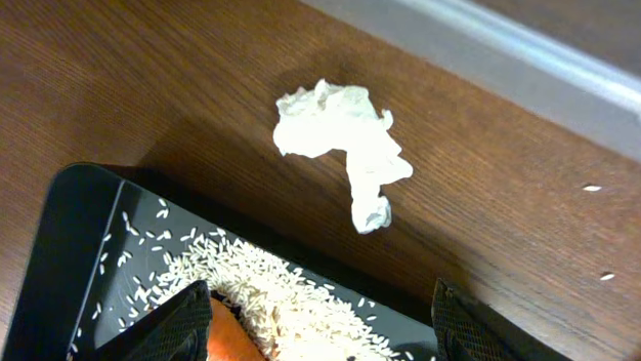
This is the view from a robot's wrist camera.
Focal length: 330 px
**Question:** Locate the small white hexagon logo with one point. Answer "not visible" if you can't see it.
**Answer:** not visible

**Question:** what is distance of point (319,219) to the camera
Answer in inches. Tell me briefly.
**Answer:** Somewhere near 7.8 inches.

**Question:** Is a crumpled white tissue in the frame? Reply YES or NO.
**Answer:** YES.

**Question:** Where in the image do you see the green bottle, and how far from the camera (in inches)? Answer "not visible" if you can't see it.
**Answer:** not visible

